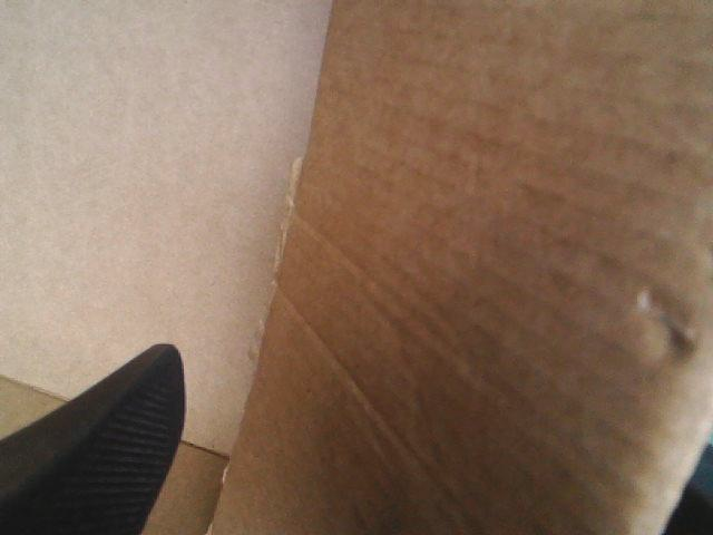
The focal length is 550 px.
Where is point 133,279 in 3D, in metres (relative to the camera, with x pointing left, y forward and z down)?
(0.072, 0.181, 0.012)

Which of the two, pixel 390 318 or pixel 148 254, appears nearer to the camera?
pixel 390 318

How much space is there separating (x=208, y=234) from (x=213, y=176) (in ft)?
0.06

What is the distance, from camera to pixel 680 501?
0.07 m

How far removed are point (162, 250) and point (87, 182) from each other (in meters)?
0.03

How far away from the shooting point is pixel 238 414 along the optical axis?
187 millimetres

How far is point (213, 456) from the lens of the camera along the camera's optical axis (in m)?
0.19

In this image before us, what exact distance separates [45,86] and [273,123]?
0.07m

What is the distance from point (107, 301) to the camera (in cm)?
18.5

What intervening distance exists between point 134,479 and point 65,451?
0.03 metres

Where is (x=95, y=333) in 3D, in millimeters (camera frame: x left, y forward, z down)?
(88, 189, 31)

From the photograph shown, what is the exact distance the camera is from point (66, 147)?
6.81 inches

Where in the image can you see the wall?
[500, 278]

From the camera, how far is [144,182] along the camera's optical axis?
17.2 cm

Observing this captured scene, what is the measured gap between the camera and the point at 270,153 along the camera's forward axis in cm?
16.2

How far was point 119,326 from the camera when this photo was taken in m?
0.19

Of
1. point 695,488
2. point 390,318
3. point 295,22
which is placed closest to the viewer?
point 695,488

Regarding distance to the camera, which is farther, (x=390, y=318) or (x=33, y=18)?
(x=33, y=18)
